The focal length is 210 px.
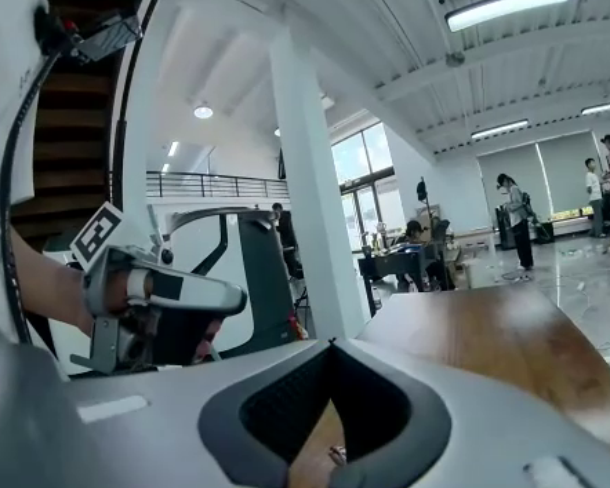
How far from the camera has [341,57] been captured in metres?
1.645

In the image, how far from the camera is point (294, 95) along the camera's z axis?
1132mm

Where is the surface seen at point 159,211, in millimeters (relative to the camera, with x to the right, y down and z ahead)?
(-3953, -844, 5125)

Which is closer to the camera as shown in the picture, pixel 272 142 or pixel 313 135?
pixel 313 135

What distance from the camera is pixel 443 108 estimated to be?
2669mm

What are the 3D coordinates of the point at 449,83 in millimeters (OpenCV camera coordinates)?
(1951, -2274, 2038)

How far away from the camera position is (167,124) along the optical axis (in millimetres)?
5134

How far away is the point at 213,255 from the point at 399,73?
2.856 m

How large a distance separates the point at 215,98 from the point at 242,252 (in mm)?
5965

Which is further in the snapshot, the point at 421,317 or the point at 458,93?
the point at 458,93

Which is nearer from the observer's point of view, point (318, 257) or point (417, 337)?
point (417, 337)

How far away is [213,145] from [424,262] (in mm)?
7022

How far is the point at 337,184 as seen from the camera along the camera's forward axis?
4.011 feet

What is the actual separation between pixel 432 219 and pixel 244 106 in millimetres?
6148

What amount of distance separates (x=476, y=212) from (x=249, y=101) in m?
6.976

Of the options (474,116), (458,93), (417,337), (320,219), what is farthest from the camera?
(474,116)

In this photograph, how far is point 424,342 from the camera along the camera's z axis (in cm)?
46.5

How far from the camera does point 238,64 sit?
3893mm

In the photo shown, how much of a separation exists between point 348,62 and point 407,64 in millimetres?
781

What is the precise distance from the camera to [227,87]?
4.643 meters

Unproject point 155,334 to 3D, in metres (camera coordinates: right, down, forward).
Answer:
(-0.141, 0.084, 0.169)

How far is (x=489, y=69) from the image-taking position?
1.606m

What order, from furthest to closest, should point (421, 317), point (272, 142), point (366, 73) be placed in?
point (272, 142) → point (366, 73) → point (421, 317)
